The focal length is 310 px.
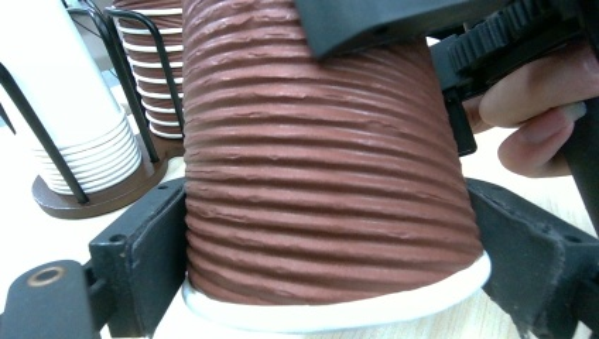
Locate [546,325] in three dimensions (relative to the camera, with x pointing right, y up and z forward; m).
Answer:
(0.050, -0.031, 0.061)

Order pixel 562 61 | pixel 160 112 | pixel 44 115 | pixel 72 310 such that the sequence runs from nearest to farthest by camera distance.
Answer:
pixel 72 310, pixel 562 61, pixel 44 115, pixel 160 112

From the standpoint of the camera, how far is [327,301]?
2.18 inches

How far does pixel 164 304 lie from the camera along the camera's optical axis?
0.073m

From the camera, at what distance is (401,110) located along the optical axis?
0.064 metres

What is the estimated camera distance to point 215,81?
0.216ft

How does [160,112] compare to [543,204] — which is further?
[160,112]

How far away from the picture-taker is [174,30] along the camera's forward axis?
0.246 m

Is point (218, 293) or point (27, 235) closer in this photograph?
point (218, 293)

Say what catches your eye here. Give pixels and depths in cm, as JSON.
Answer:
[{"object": "cup", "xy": [318, 175], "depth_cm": 5.7}]

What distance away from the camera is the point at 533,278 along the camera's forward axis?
0.206 ft

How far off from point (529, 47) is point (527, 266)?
0.081 meters

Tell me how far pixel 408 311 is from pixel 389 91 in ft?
0.140

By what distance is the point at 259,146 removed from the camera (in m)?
0.060

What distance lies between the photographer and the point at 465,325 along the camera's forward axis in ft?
0.541

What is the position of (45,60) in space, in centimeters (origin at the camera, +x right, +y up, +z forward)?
(-15.9, 6.9, 19.1)

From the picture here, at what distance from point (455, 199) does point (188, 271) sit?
0.212 ft

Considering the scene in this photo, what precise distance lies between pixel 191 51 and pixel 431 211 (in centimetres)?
6.6
